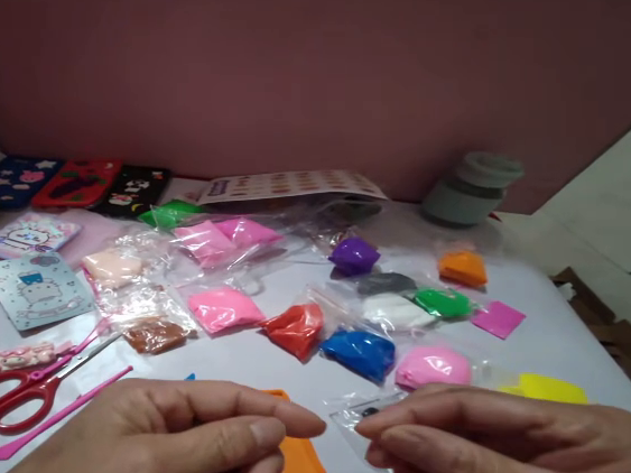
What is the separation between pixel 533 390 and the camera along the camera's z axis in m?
0.289

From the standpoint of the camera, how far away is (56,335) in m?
0.214

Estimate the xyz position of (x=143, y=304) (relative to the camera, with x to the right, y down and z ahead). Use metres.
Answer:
(-0.138, 0.071, 0.260)

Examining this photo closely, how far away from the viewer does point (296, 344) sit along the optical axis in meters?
0.263

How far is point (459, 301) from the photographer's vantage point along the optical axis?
0.376 m

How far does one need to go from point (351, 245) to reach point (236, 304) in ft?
0.495

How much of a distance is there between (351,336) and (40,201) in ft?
1.245

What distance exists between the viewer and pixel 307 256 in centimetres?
39.8

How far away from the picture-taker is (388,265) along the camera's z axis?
417 mm

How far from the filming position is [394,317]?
31.8cm

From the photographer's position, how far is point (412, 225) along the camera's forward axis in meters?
0.511

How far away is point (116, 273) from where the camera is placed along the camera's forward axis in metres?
0.283

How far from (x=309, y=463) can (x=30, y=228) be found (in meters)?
0.353

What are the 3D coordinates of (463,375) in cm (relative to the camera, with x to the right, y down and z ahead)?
(10.1, 13.0, 26.3)

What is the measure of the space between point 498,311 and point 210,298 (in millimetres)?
277

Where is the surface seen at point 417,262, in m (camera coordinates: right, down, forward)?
(0.106, 0.041, 0.431)

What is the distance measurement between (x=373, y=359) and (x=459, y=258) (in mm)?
203
